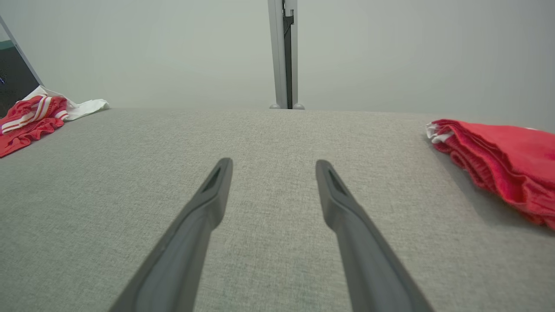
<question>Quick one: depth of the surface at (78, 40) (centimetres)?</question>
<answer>69.9</answer>
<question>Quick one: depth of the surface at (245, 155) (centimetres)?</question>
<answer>26.9</answer>
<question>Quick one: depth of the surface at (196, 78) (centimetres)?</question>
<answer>70.1</answer>
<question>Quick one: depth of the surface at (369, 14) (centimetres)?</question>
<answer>51.8</answer>
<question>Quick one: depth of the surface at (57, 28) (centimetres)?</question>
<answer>68.7</answer>
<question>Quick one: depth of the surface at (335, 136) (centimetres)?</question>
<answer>29.3</answer>
